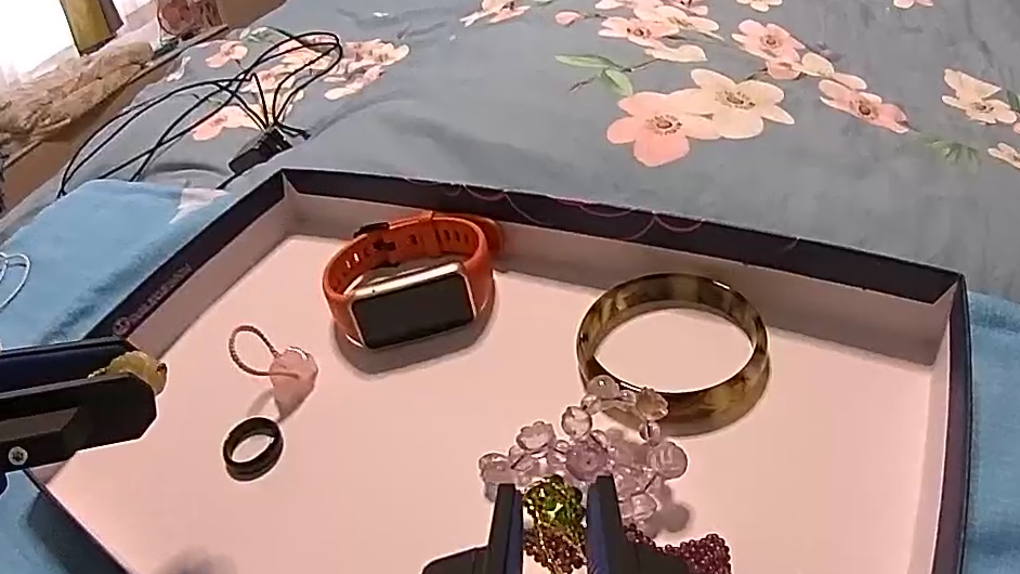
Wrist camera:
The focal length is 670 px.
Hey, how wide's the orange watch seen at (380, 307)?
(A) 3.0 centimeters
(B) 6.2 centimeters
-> (B) 6.2 centimeters
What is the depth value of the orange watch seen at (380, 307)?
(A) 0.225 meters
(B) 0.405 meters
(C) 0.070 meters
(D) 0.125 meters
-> (A) 0.225 meters
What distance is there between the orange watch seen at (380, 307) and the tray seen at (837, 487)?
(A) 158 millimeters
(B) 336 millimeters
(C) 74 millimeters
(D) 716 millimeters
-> (A) 158 millimeters
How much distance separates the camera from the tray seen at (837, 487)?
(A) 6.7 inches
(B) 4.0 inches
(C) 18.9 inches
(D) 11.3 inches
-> (A) 6.7 inches
